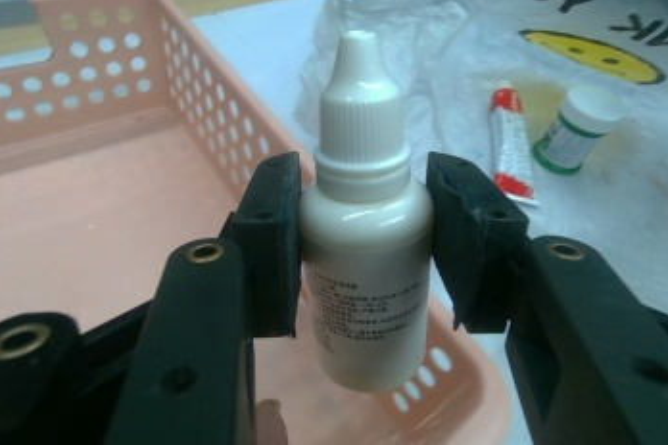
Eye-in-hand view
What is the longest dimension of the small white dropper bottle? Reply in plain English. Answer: It's about 91 mm long.
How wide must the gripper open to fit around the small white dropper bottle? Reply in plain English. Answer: Around 31 mm, I'd say.
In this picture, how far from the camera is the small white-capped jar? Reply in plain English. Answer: It's roughly 292 mm from the lens.
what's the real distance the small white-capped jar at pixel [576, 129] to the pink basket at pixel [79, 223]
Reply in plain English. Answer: approx 325 mm
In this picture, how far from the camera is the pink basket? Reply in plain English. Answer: About 230 mm.
